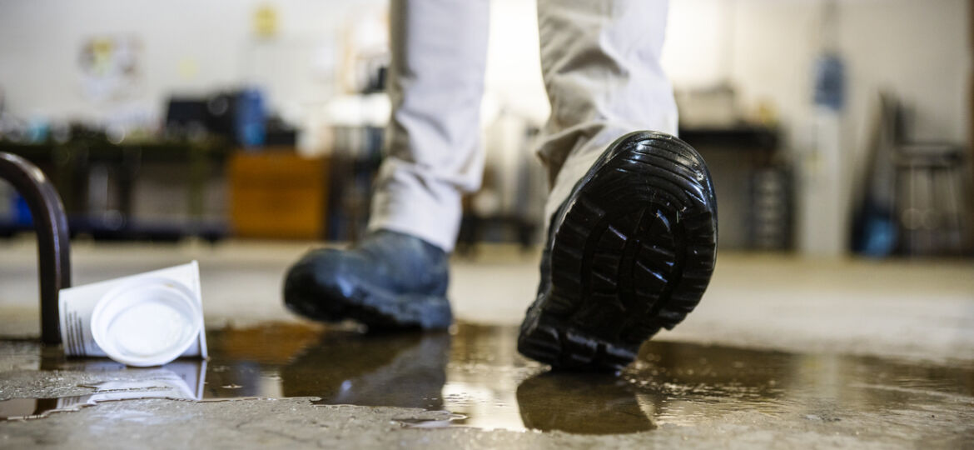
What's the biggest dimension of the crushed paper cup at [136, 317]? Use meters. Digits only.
0.130

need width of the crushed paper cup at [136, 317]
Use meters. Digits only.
0.083

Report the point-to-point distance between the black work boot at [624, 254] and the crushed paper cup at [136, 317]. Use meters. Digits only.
0.454

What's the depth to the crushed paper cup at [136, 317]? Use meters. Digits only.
1.114

